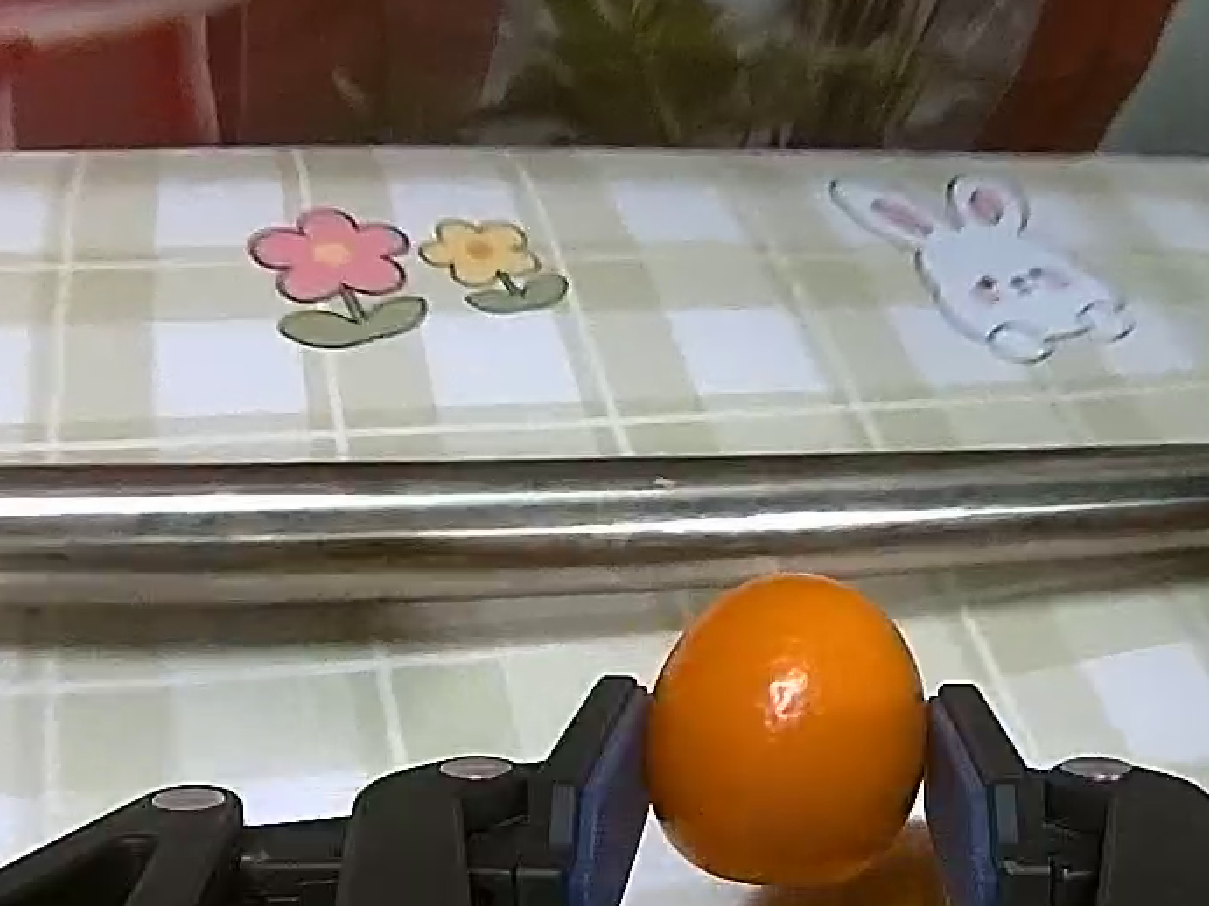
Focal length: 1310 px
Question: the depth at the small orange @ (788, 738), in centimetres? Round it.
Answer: Maybe 13 centimetres.

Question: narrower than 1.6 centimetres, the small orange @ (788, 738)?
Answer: no

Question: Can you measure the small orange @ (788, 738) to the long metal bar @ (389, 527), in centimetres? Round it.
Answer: Looks like 13 centimetres.

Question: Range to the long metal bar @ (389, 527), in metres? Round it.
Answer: Depth: 0.24 metres.

